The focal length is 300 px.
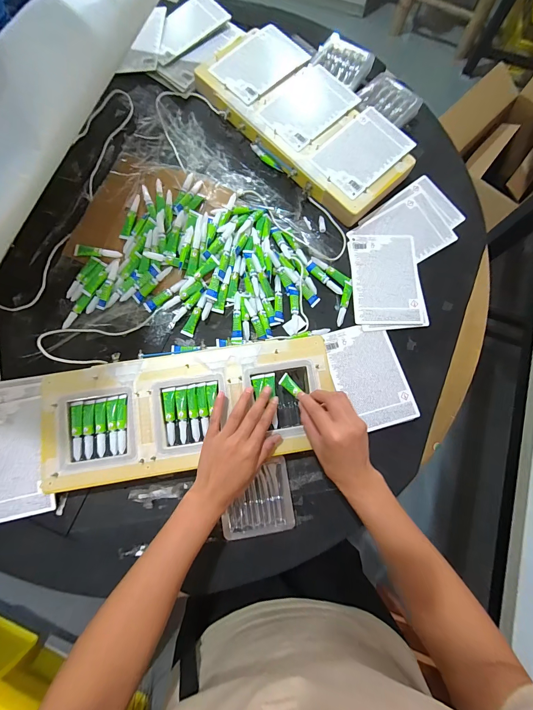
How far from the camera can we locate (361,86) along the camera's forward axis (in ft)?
1.932

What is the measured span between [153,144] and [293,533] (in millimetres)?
729

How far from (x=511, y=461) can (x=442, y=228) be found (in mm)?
425

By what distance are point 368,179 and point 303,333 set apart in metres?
0.298

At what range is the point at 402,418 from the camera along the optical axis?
0.472 m

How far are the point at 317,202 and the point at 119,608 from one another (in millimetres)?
643

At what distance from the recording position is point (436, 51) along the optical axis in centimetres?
167.4

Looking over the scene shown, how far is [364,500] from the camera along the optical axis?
359mm

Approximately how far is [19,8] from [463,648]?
85.7cm

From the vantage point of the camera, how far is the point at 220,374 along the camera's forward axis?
45.0 cm

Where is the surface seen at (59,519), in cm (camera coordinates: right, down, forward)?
(-30.4, 24.2, 43.9)

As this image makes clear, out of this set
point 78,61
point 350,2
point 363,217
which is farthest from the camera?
point 350,2

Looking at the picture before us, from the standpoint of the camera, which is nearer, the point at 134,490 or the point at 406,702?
the point at 406,702

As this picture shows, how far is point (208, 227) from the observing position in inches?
20.01

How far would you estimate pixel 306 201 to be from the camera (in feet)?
1.837

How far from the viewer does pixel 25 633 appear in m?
0.552

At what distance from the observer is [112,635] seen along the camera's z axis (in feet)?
0.948

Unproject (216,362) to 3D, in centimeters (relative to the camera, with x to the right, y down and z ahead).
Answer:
(-7.5, 1.1, 45.3)

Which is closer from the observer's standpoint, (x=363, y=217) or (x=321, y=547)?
(x=321, y=547)

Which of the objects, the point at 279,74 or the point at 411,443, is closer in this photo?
the point at 411,443

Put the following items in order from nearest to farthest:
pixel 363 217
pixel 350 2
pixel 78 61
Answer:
pixel 78 61 → pixel 363 217 → pixel 350 2

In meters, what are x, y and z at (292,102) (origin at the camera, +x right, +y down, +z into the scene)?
(0.048, -0.466, 0.553)

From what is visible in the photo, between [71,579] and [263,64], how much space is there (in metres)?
0.921
